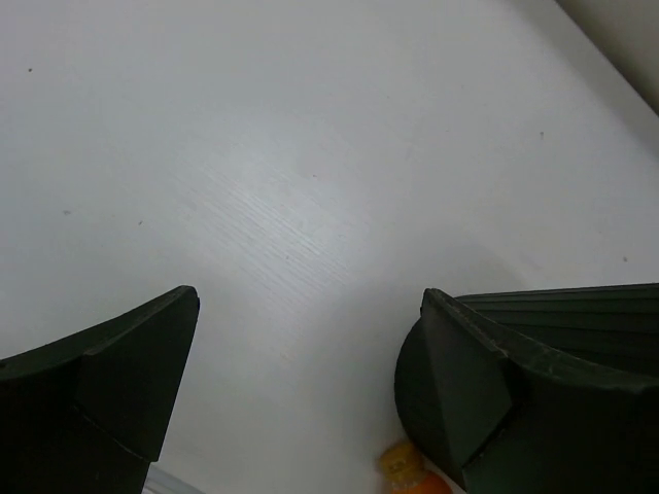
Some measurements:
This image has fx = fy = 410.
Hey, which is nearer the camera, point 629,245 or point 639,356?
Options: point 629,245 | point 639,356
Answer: point 639,356
